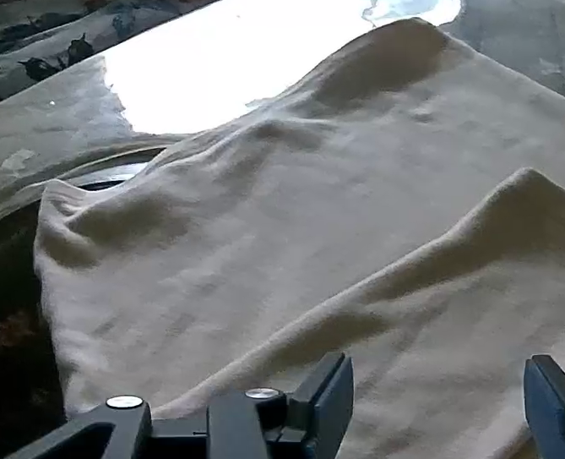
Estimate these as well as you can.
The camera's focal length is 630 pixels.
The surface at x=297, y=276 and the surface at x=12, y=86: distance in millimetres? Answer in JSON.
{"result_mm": 1487}
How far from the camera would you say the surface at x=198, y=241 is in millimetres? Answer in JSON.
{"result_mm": 301}
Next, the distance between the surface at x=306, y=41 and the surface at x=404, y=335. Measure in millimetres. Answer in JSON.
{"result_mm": 307}
